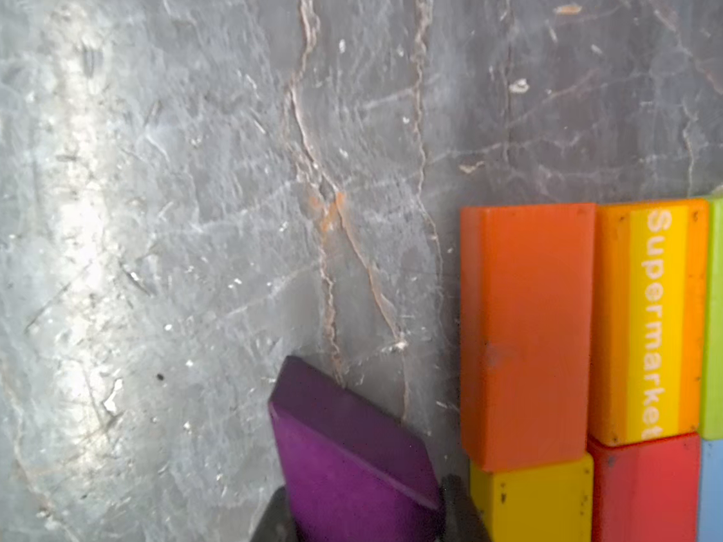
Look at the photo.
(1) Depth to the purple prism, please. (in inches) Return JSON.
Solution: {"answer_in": 3.3}
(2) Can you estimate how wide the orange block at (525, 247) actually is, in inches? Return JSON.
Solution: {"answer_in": 1.2}
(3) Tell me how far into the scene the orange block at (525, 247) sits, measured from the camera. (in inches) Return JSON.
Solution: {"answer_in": 3.9}
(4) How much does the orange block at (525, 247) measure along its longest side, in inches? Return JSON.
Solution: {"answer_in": 2.3}
